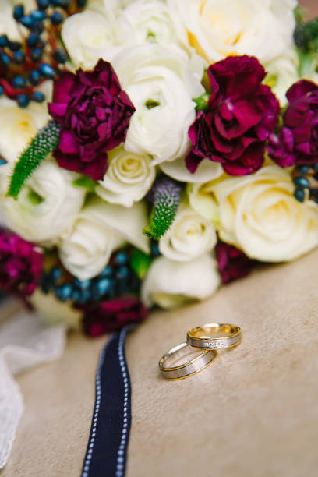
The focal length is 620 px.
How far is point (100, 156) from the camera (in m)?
0.262
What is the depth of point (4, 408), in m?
0.282
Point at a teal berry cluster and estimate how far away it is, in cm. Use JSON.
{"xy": [96, 285], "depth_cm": 31.0}
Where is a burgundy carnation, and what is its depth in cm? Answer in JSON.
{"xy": [89, 118], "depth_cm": 25.3}
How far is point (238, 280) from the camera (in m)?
0.310
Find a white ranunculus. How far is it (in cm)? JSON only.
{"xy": [159, 98], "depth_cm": 25.8}
